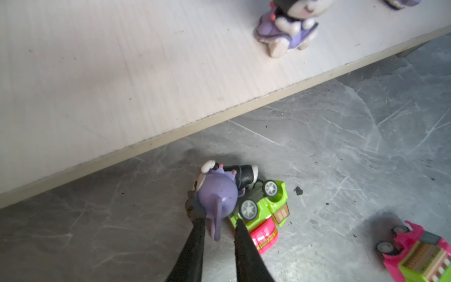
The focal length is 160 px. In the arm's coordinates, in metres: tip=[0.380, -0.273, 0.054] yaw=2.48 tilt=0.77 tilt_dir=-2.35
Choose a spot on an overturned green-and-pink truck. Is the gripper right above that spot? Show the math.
Overturned green-and-pink truck: pixel (266, 207)
Going straight down, the gripper lands at: (218, 229)
Gap right in the image ≈ 0.037 m
Gap up in the image ≈ 0.010 m
Image right, in the arm's axes = (cos(yaw), sin(yaw)) = (cos(2.48), sin(2.48)) = (-0.789, 0.614)
Image up, in the arm's axes = (-sin(yaw), cos(yaw)) = (-0.614, -0.789)
Move = gap right * image right + gap up * image up = 0.037 * (-0.789, 0.614) + 0.010 * (-0.614, -0.789) = (-0.035, 0.015) m
Target = tip + move = (0.380, -0.273) + (-0.035, 0.015) = (0.345, -0.258) m
Length of the move = sqrt((-0.035)^2 + 0.015^2) = 0.038 m
Lined up (within 0.02 m)? 0.038 >= 0.02, so no
